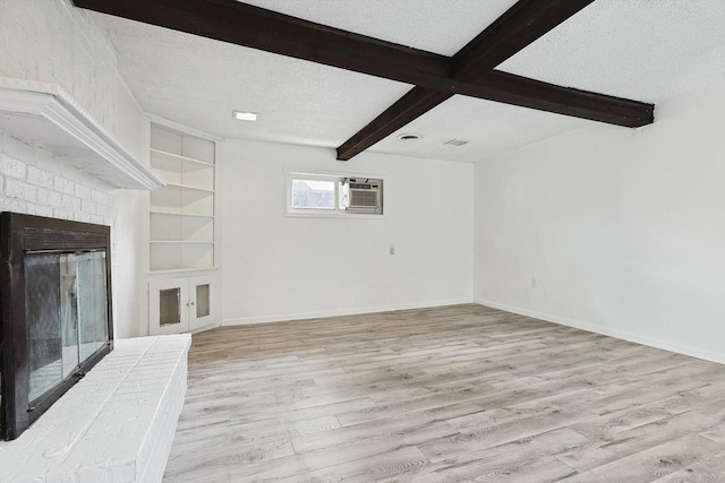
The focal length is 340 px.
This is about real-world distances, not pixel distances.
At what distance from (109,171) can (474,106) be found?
3060 millimetres

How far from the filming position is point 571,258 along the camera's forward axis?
4.24 meters

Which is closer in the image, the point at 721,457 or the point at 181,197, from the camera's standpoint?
the point at 721,457

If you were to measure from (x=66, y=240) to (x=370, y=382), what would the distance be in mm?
2016

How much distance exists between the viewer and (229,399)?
2.24 meters

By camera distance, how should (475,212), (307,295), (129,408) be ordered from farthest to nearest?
(475,212), (307,295), (129,408)

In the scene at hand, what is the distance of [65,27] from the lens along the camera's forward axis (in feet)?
5.36

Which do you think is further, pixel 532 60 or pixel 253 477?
pixel 532 60

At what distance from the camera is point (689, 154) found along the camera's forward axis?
3.17 metres

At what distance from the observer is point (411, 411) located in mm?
2102

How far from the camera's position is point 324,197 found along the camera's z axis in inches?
193

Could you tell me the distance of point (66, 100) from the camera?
1008 mm

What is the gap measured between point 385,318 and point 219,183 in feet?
9.15

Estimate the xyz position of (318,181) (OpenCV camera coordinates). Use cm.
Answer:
(-62, -86, 487)

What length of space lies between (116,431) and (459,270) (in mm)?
5191

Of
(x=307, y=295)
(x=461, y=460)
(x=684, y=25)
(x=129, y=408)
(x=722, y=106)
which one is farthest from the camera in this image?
(x=307, y=295)

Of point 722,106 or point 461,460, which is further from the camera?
point 722,106

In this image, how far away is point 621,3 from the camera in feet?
6.19

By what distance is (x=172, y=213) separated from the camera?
12.1 feet

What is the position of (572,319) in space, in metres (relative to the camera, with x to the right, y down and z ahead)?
(2.60, 0.97, 4.21)

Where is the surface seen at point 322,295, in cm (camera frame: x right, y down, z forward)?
(-57, 77, 480)

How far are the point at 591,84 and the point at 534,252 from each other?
2.44 metres

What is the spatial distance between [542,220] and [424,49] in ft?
10.5
